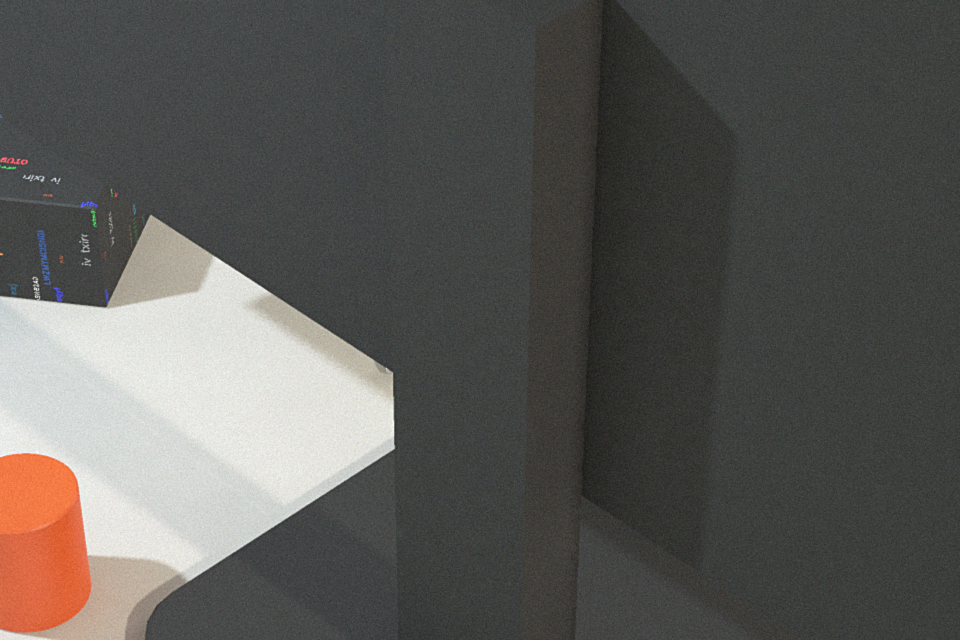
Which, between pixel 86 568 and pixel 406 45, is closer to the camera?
pixel 406 45

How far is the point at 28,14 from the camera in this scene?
83.3cm

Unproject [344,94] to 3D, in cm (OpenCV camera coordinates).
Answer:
(-4.1, -6.7, 71.7)

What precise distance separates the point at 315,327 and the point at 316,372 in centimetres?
2.8

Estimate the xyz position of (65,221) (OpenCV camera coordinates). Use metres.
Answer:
(-0.162, -0.039, 0.938)

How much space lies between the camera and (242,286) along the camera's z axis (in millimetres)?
974

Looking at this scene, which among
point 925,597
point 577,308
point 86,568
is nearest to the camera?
point 925,597

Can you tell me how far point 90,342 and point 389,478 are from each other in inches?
5.95

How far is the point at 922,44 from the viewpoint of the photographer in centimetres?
54.4

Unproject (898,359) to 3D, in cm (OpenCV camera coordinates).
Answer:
(10.4, 1.0, 59.6)

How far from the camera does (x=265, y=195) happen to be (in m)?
0.77

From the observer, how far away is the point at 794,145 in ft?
1.93

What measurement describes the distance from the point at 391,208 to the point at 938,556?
0.594 feet

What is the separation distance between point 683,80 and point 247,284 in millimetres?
399

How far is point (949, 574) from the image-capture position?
618 mm

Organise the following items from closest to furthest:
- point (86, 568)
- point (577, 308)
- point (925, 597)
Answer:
point (925, 597) → point (577, 308) → point (86, 568)

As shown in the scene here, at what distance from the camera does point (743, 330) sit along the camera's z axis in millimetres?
634

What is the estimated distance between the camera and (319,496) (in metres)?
0.88

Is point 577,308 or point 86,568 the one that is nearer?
point 577,308

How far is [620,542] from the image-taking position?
843 mm

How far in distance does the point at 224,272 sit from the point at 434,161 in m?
0.34

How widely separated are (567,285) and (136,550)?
0.26m

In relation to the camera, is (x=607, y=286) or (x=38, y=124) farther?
(x=38, y=124)
